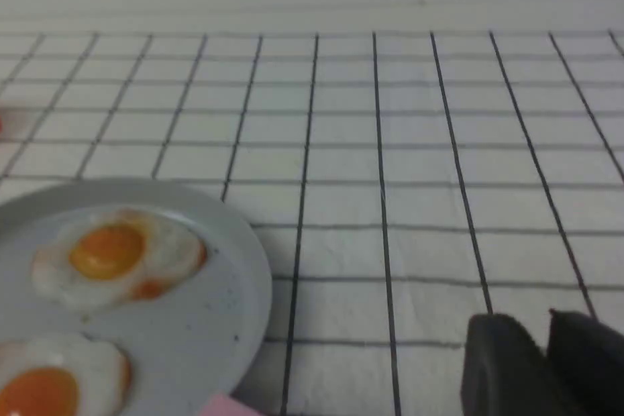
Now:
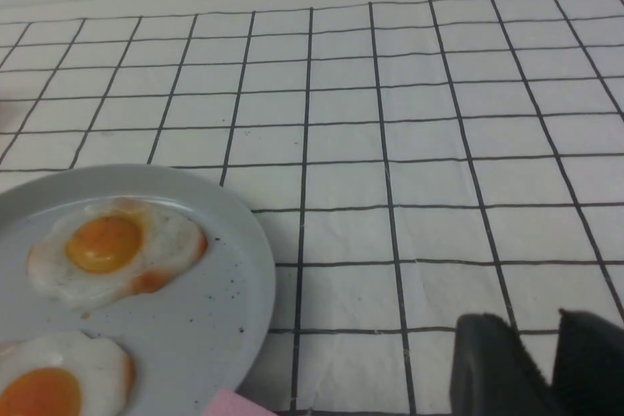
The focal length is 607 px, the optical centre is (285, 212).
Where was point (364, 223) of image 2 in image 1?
[358, 241]
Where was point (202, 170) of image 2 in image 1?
[204, 186]
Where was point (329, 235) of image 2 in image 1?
[324, 252]
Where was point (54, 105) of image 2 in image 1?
[63, 116]
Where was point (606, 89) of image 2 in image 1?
[596, 125]
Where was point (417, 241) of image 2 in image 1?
[409, 260]
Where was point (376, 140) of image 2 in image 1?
[374, 163]
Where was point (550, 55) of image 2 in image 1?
[543, 90]
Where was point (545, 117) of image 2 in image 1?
[535, 148]
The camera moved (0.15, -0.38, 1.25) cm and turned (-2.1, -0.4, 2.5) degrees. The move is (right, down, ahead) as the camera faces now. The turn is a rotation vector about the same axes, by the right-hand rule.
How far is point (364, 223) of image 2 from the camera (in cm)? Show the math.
Match in image 1: (358, 241)
Lens distortion: small
Without the rotation = (358, 241) rotated by (2.1, 0.4, -2.5) degrees = (363, 215)
Disparity in y = 215 − 223 = -8 px, too small to triangulate
Depth ≈ 31.9 cm
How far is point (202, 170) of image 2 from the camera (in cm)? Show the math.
Match in image 1: (204, 186)
Lens distortion: small
Without the rotation = (204, 186) rotated by (2.1, 0.4, -2.5) degrees = (207, 167)
Disparity in x = 207 − 202 = 5 px, too small to triangulate
Depth ≈ 36.2 cm
